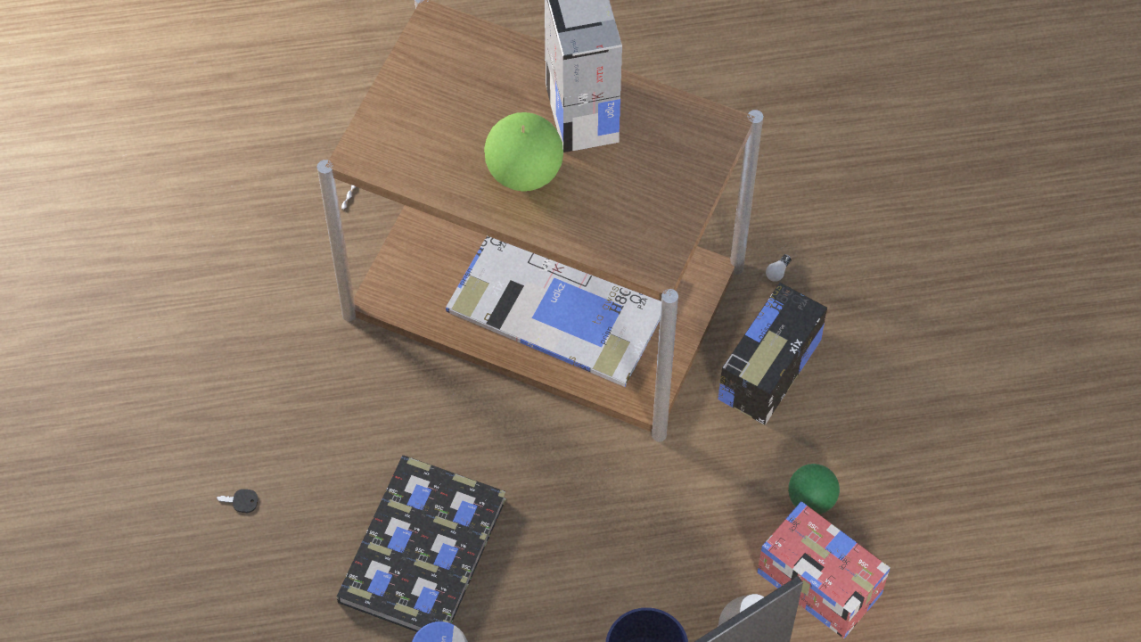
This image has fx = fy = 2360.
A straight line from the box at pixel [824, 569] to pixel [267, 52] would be 1.0 m long.
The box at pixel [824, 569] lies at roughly 2.5 m from the camera.
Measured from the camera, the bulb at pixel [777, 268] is 2.8 m away.
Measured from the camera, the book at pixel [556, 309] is 2.7 m away.
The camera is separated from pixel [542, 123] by 2.4 m.
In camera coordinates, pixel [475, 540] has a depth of 2.6 m.
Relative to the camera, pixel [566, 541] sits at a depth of 2.6 m.
